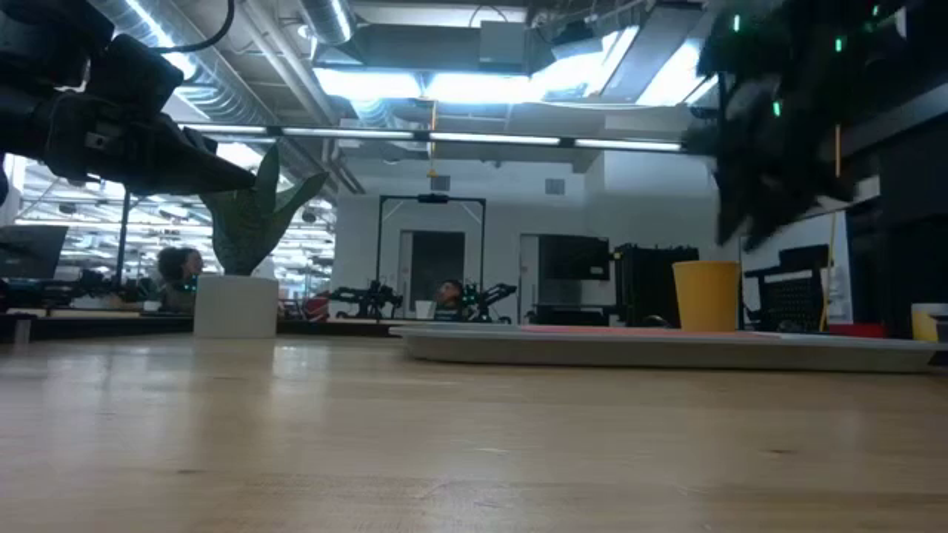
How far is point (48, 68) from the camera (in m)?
0.383
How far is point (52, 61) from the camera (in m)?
0.379
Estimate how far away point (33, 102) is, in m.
0.363
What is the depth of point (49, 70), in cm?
38.4
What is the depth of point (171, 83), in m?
0.412
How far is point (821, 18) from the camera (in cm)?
44.3
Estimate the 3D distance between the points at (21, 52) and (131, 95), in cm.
8.0
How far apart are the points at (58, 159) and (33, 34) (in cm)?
14.5
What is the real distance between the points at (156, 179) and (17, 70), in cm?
14.9
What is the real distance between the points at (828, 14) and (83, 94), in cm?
58.9
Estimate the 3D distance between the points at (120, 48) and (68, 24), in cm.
5.9
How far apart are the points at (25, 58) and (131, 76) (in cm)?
8.5
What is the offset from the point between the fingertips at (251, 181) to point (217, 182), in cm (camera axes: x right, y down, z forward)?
-2.2, 0.3, -1.2
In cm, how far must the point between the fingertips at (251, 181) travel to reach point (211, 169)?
3.0
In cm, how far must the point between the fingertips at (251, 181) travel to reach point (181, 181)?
5.1
